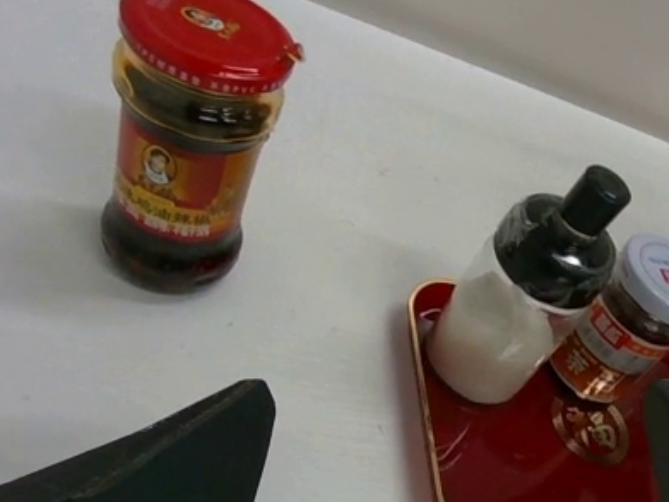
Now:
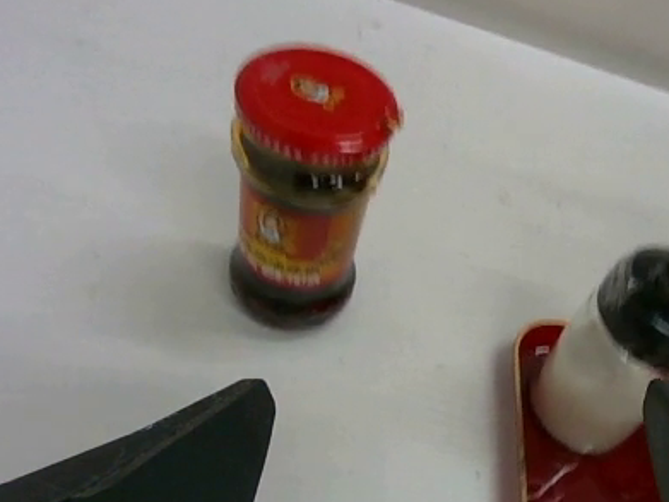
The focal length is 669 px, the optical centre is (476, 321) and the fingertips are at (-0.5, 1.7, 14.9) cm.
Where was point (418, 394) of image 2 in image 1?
[314, 355]
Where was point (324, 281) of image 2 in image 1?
[213, 234]
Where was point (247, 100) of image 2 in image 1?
[135, 21]
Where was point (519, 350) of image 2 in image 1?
[413, 309]
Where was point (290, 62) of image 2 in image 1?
out of view
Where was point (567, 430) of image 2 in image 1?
[468, 383]
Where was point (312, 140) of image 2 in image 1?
[209, 65]
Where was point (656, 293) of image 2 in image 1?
[550, 233]
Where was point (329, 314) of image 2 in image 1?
[216, 275]
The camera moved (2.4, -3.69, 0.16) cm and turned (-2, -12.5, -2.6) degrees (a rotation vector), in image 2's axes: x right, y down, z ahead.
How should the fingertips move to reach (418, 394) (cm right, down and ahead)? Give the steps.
In image 1: (314, 355)
Lens distortion: small
Without the rotation = (314, 355) rotated by (2, 12.5, 2.6) degrees = (462, 327)
Disparity in y = 327 − 394 = -67 px
Pixels from centre = 327 − 321 = 6 px
Depth = (focal length × move down − pixels from centre × move ahead) ÷ disparity = (669 × (-3.69) − 6 × 0.16) ÷ (-67) = (-2468.61 − 0.96) ÷ (-67) = -2469.57 ÷ (-67) = 36.9 cm
Right of the camera = (x − centre x) × depth ÷ focal length = (418 − 476) × 36.9 ÷ 669 = -3.2 cm
Down from the camera = (y − centre y) × depth ÷ focal length = (394 − 321) × 36.9 ÷ 669 = 4.0 cm
From the fingertips = (right, down, depth) − fingertips = (-3.2, 4.0, 36.9) − (-0.5, 1.7, 14.9) = (-2.7, 2.3, 22.0) cm
Between the fingers? no
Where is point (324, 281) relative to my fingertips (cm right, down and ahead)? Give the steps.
In image 1: (213, 234)
Lens distortion: small
Without the rotation = (213, 234) rotated by (2, 12.5, 2.6) degrees = (374, 208)
Disparity in y = 208 − 281 = -73 px
Pixels from centre = 208 − 321 = -113 px
Depth = (focal length × move down − pixels from centre × move ahead) ÷ disparity = (669 × (-3.69) − (-113) × 0.16) ÷ (-73) = (-2468.61 − (-18.08)) ÷ (-73) = -2450.53 ÷ (-73) = 33.6 cm
Right of the camera = (x − centre x) × depth ÷ focal length = (324 − 476) × 33.6 ÷ 669 = -7.6 cm
Down from the camera = (y − centre y) × depth ÷ focal length = (281 − 321) × 33.6 ÷ 669 = -2.0 cm
From the fingertips = (right, down, depth) − fingertips = (-7.6, -2.0, 33.6) − (-0.5, 1.7, 14.9) = (-7.1, -3.7, 18.7) cm
Between the fingers? no
